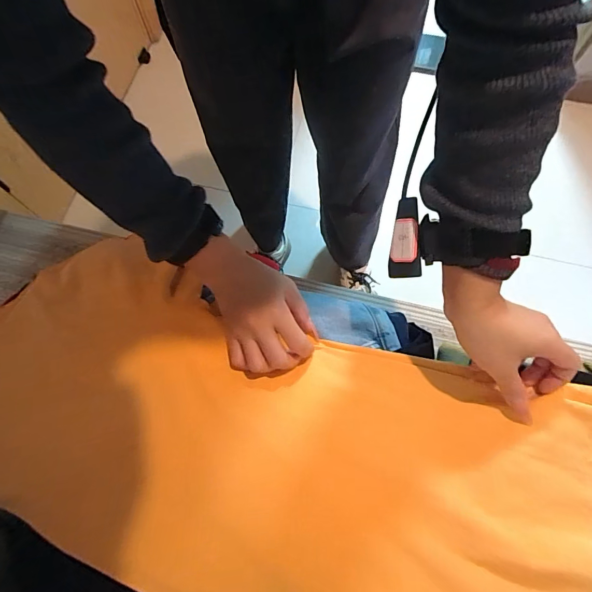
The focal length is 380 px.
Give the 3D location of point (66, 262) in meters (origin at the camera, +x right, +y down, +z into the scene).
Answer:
(-0.293, -0.043, 0.488)

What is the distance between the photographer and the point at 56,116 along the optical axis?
0.273 m

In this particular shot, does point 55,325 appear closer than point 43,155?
No

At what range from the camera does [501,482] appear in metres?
0.332

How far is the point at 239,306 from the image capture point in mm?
369

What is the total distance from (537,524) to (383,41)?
1.708 feet

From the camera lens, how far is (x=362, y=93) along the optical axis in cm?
52.2

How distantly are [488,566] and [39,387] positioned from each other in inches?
17.42

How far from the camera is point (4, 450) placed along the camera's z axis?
0.364m

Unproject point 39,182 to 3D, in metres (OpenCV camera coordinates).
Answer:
(-0.670, -0.296, 1.001)

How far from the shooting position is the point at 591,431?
343 millimetres

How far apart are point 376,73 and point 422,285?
541 mm

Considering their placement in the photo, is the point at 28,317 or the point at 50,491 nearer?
the point at 50,491

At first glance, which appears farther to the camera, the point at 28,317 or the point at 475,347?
the point at 28,317

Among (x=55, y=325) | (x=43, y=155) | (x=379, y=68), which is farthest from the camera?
(x=379, y=68)

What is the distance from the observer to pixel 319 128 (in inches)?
24.22

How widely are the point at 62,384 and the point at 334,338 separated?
28.8cm

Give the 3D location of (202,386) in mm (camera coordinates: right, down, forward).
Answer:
(-90, 87, 370)

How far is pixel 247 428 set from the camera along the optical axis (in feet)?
1.131

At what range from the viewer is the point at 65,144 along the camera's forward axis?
0.931 feet

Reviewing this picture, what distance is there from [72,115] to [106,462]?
0.288 m

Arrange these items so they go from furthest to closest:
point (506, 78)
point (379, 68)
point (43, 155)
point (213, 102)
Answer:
point (213, 102) → point (379, 68) → point (43, 155) → point (506, 78)

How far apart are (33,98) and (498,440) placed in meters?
0.460
